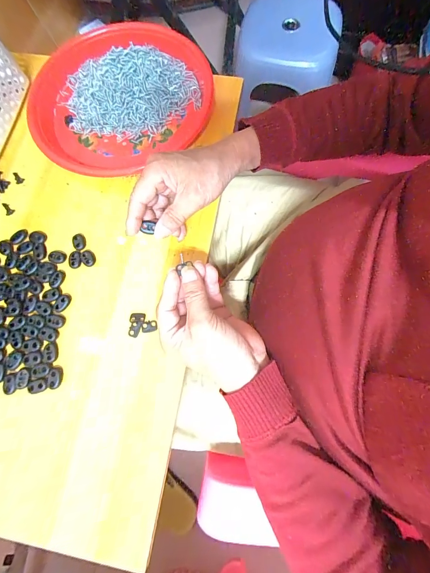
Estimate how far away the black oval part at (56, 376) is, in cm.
30.9
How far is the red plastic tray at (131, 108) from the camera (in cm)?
39.2
